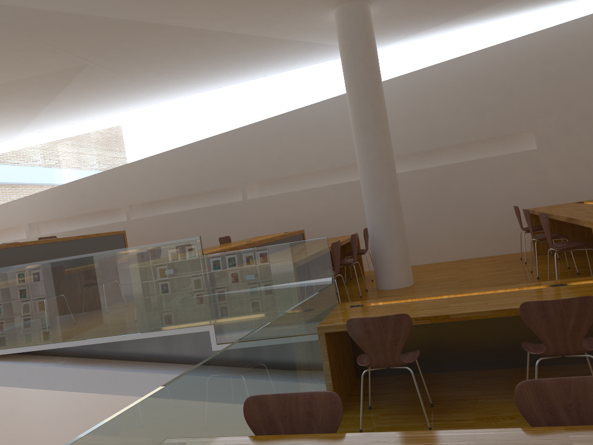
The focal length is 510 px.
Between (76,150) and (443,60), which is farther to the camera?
(76,150)

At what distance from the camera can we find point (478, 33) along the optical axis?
727cm

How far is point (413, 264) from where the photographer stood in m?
7.58

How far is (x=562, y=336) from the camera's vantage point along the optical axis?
2.76 m

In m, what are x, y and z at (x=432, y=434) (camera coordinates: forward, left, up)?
(1.61, -0.43, -0.66)

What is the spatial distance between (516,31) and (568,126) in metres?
1.50

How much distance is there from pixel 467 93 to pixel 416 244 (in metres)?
2.25

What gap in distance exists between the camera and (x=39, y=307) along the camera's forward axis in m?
4.75

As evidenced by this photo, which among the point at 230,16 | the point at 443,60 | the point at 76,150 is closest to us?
the point at 230,16

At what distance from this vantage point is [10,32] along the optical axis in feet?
18.5

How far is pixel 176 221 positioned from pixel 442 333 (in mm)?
5748

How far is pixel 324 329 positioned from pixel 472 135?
192 inches

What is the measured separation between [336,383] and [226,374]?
4.20ft

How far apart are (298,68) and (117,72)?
2644 mm

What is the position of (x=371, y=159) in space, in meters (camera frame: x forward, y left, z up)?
(5.78, -0.84, 0.71)

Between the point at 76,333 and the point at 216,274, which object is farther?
the point at 76,333

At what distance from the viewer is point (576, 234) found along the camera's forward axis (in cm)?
648

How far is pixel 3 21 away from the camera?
5.40 m

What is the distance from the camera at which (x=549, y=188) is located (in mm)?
7007

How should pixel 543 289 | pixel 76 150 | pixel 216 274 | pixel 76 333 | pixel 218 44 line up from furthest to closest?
pixel 76 150, pixel 218 44, pixel 76 333, pixel 216 274, pixel 543 289

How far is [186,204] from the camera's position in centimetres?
883

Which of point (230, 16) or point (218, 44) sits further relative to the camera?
point (218, 44)

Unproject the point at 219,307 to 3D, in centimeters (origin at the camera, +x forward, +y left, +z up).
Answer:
(438, 65, -73)
